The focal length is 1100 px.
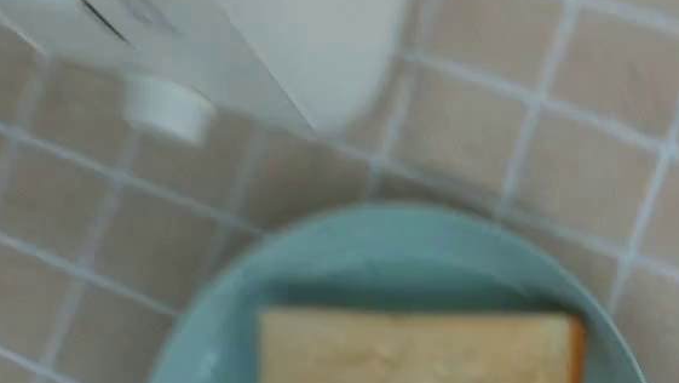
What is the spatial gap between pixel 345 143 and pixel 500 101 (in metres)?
0.06

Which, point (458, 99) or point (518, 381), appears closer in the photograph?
point (518, 381)

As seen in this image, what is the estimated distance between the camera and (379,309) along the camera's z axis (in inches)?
15.39

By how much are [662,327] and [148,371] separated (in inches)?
7.58

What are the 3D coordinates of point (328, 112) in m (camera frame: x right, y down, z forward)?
(-0.003, -0.026, 0.364)

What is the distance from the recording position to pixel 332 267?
1.299ft

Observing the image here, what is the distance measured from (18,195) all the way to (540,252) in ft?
0.71

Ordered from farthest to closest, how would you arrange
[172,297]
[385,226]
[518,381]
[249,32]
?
[172,297], [385,226], [518,381], [249,32]

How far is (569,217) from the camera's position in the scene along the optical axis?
1.270 ft

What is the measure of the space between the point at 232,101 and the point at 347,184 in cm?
6.0

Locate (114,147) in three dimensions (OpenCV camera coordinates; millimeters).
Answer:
(-90, -17, 449)

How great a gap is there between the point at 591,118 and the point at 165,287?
6.83 inches

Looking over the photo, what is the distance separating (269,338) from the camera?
369 millimetres

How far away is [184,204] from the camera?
1.423ft

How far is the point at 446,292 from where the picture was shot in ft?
1.26

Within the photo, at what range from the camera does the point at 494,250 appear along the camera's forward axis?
14.75 inches

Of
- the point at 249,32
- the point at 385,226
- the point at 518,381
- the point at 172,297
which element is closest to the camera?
the point at 249,32

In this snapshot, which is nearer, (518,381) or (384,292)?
(518,381)

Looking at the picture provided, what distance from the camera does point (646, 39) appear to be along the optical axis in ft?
1.29

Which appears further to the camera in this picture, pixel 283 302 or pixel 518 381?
pixel 283 302

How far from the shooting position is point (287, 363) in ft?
1.20

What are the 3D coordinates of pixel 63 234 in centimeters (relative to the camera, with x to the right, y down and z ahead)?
(-11.0, 1.8, 44.6)

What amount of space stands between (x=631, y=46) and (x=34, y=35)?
0.21 m
